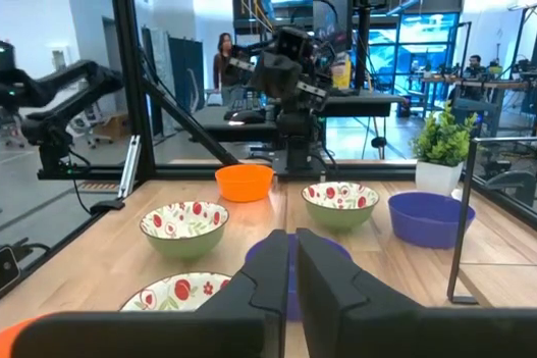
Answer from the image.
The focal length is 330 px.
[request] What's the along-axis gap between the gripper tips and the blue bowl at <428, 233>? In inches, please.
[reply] 12.0 in
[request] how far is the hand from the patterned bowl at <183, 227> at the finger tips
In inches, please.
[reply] 15.8 in
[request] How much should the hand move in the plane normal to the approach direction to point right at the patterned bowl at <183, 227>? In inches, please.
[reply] left by 4.9 in, then down by 6.9 in
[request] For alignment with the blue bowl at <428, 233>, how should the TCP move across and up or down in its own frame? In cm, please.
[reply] right by 21.8 cm, then down by 16.4 cm
